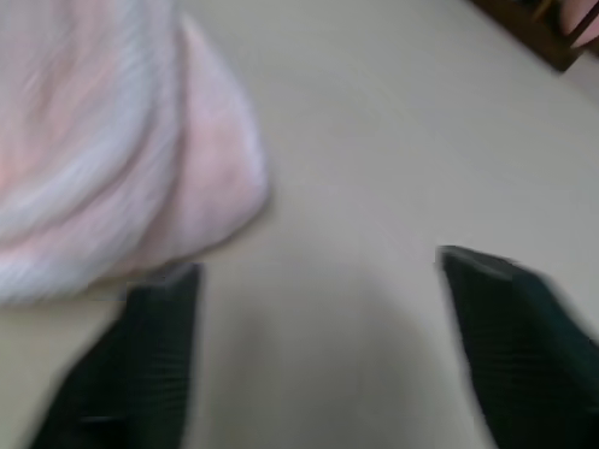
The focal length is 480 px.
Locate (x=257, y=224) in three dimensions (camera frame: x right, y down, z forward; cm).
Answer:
(-1.5, 0.0, 17.0)

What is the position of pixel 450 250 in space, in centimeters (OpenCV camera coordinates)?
(3.3, 0.6, 10.5)

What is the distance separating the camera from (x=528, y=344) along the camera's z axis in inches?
2.84

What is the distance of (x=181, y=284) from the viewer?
0.283 ft

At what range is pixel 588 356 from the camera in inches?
2.60

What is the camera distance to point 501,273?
8.3cm

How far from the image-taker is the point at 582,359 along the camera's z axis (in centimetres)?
6.6

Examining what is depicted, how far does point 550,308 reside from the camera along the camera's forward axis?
7.3 centimetres

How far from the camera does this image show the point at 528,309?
0.073 m

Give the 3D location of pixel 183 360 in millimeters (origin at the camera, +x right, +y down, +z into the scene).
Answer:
(-21, 25, 84)

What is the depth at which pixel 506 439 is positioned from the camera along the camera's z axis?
76 mm

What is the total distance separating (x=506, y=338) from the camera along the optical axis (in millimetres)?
78

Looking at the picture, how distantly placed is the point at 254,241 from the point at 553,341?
109 mm
